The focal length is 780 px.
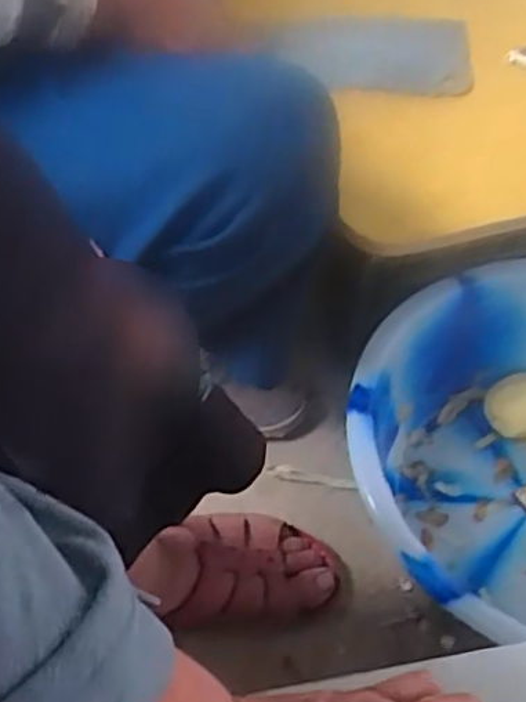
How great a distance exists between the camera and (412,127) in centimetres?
60.4

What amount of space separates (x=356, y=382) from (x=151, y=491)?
215mm

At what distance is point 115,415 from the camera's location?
458 millimetres

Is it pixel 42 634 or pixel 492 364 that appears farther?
pixel 492 364

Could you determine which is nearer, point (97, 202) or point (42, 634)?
point (42, 634)

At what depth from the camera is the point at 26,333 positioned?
1.354 ft

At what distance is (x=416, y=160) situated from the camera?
0.601 meters

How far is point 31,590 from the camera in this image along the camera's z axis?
24.0 cm

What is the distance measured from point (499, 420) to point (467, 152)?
25.8 cm

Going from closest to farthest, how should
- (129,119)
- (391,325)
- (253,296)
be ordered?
(129,119) < (253,296) < (391,325)

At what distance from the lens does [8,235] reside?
0.363 meters

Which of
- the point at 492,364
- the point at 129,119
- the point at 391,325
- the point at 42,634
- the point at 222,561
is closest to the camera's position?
the point at 42,634

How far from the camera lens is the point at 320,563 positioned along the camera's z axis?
0.666 metres

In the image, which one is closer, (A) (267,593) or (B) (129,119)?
(B) (129,119)

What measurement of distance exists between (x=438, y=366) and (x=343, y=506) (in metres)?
0.166

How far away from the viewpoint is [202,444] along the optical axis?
47.5 cm

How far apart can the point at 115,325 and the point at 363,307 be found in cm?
36.7

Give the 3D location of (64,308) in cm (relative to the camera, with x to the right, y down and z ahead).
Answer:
(-10.2, -2.1, 40.4)

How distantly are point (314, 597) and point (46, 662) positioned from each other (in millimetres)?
430

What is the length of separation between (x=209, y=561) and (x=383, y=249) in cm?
27.8

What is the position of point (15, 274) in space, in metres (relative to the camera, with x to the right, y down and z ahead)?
(-0.121, -0.037, 0.386)

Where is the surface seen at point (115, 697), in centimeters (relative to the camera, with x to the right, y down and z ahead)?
(-4.9, 11.5, 25.0)

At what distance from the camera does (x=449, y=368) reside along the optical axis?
0.769 meters
